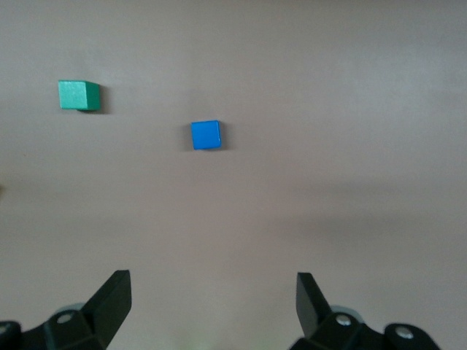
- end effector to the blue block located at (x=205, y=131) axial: 0.364 m.
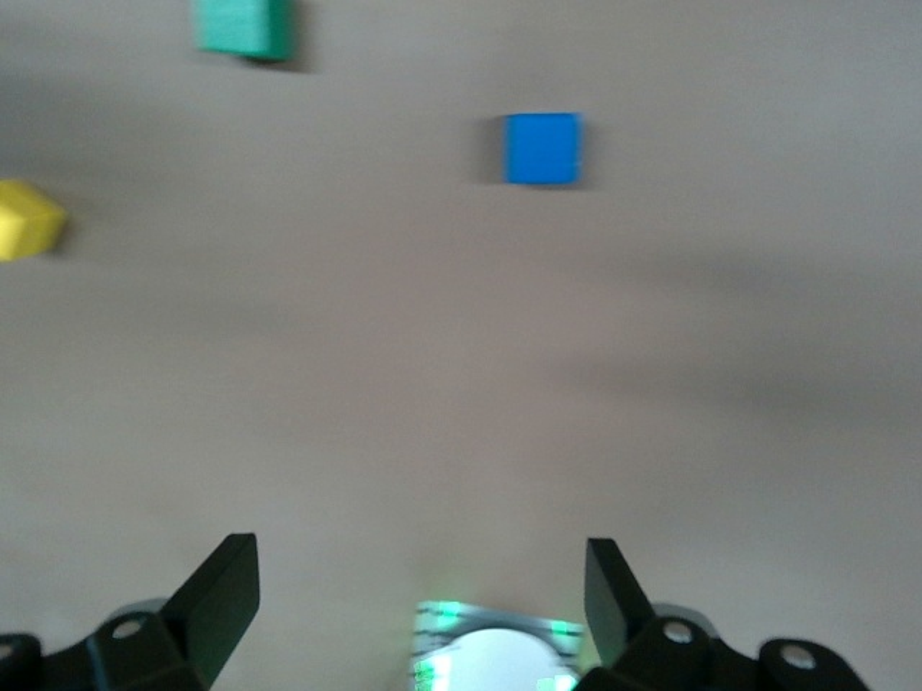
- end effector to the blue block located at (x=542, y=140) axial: 0.265 m.
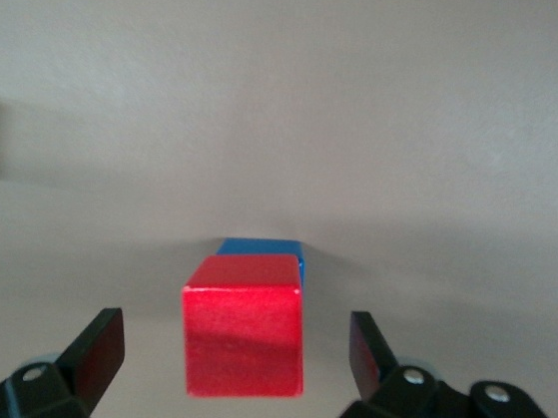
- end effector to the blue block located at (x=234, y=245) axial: 0.077 m.
